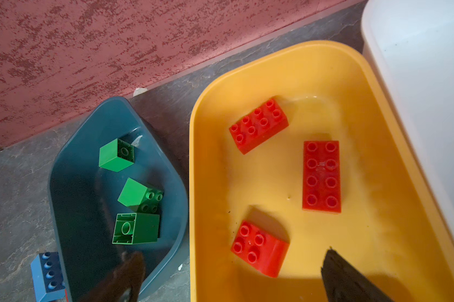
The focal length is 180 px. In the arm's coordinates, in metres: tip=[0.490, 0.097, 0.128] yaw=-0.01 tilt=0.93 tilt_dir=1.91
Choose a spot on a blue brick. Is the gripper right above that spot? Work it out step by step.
Blue brick: at (45, 265)
Spot straight below the gripper: (268, 252)
Offset right in the image ≈ -0.328 m
Offset up in the image ≈ -0.023 m
Image right, in the arm's axes = (cos(yaw), sin(yaw)) = (cos(-0.01), sin(-0.01)) = (1.000, -0.010)
Image up, in the arm's axes = (-sin(yaw), cos(yaw)) = (0.010, 1.000)
Move = offset right × image right + offset up × image up = -0.328 × (1.000, -0.010) + (-0.023) × (0.010, 1.000) = (-0.328, -0.020) m
Goal = tip + move = (0.490, 0.097) + (-0.328, -0.020) = (0.162, 0.077) m
Length of the move = √((-0.328)² + (-0.020)²) = 0.329 m
Lined up (within 0.02 m)? 0.329 ≥ 0.02, so no
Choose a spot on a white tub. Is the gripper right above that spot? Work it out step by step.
White tub: at (430, 40)
Spot straight below the gripper: (268, 252)
Offset right in the image ≈ 0.178 m
Offset up in the image ≈ 0.185 m
Image right, in the arm's axes = (cos(yaw), sin(yaw)) = (cos(-0.01), sin(-0.01)) = (1.000, -0.010)
Image up, in the arm's axes = (-sin(yaw), cos(yaw)) = (0.010, 1.000)
Move = offset right × image right + offset up × image up = 0.178 × (1.000, -0.010) + 0.185 × (0.010, 1.000) = (0.180, 0.183) m
Goal = tip + move = (0.490, 0.097) + (0.180, 0.183) = (0.670, 0.280) m
Length of the move = √(0.180² + 0.183²) = 0.257 m
Lined up (within 0.02 m)? 0.257 ≥ 0.02, so no
